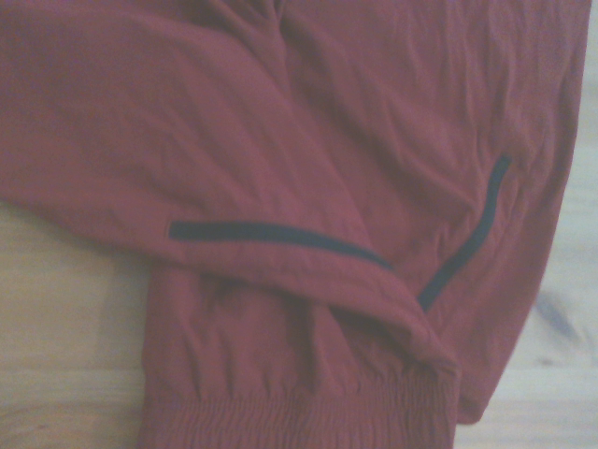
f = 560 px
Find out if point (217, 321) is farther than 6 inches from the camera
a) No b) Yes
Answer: b) Yes
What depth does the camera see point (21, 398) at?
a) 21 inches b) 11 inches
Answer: b) 11 inches
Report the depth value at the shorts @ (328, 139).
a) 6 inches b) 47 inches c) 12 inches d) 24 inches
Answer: c) 12 inches
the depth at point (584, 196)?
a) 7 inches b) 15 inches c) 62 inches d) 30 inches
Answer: b) 15 inches
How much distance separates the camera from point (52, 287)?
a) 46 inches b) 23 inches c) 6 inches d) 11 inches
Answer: d) 11 inches
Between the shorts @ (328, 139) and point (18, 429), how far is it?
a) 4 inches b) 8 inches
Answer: b) 8 inches
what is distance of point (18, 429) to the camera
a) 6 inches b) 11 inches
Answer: b) 11 inches
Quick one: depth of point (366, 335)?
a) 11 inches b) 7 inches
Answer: a) 11 inches
